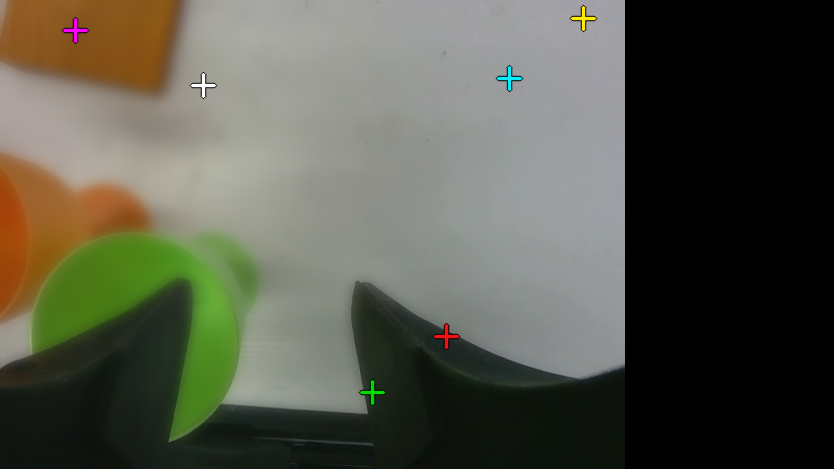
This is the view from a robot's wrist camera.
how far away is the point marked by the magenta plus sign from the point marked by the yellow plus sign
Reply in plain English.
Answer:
The point marked by the magenta plus sign lies at a distance from the point marked by the yellow plus sign of about 383 mm.
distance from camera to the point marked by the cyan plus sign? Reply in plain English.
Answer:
The camera's distance to the point marked by the cyan plus sign comes out to 337 mm.
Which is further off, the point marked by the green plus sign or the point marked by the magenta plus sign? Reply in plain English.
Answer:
Of the point marked by the green plus sign and the point marked by the magenta plus sign, the one farther from the camera is the point marked by the magenta plus sign.
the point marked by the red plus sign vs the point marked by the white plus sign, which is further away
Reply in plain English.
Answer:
Checking the point marked by the red plus sign against the point marked by the white plus sign, the farther from the camera turns out to be the point marked by the white plus sign.
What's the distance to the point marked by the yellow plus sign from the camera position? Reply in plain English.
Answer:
The camera sees the point marked by the yellow plus sign at a depth of 340 mm.
